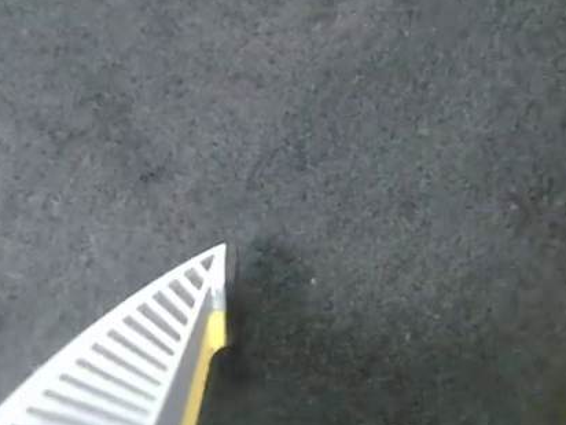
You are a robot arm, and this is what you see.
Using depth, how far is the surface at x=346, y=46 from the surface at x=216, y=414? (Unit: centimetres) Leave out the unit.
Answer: 8.2
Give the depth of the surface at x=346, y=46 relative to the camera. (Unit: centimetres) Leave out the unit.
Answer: 13.3
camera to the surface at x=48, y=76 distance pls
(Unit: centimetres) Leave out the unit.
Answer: 12.9
